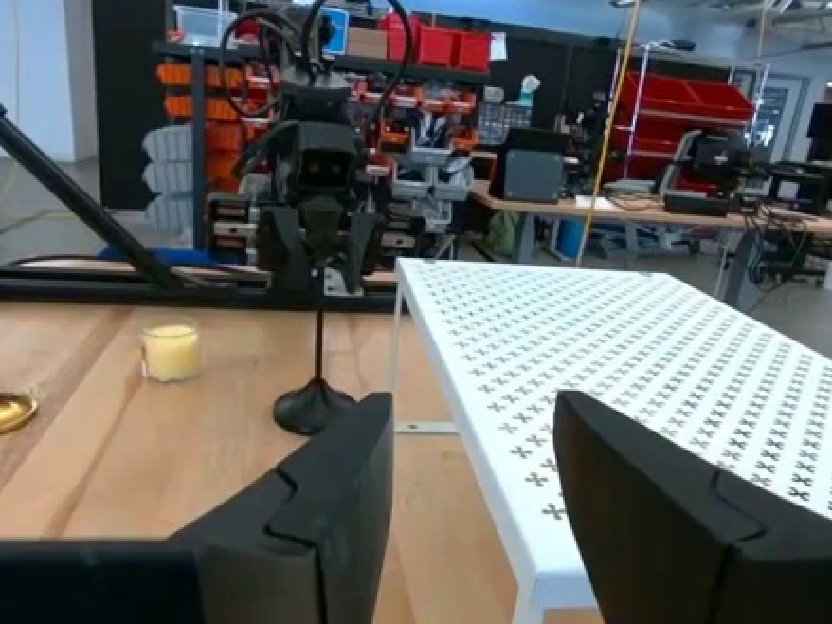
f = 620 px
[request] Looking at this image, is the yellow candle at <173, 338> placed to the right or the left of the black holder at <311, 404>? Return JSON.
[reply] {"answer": "left"}
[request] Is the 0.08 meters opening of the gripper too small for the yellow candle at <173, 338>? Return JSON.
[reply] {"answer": false}
